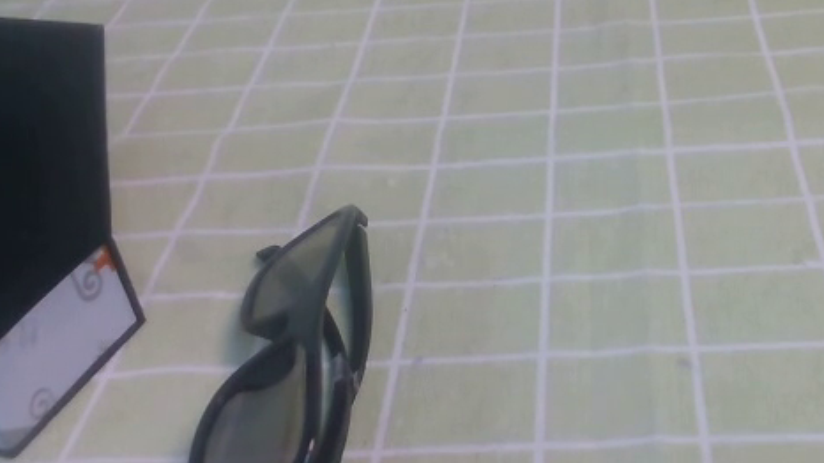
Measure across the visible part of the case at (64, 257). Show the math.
Real size ~ 12.4 cm
Opposite edges: (64, 23), (64, 405)
Size in pixels = 405 - 23 = 382 px
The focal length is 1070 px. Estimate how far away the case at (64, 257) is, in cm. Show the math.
Distance = focal length * real size / size in pixels = 1070 * 12.4 / 382 = 34.7 cm
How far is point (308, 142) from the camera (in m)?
0.491
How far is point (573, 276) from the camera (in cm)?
39.8
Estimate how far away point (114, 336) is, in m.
0.378
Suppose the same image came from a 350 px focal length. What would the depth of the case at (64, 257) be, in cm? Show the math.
Distance = focal length * real size / size in pixels = 350 * 12.4 / 382 = 11.4 cm
